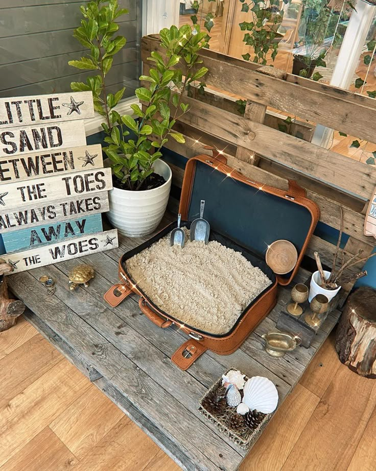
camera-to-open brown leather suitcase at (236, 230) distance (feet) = 7.4
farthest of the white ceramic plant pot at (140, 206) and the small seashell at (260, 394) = white ceramic plant pot
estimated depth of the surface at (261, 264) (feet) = 7.1
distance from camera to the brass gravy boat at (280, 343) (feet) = 6.4
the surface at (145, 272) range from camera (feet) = 7.1
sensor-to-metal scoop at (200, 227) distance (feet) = 7.5
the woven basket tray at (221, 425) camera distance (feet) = 5.8
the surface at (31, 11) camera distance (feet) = 6.4
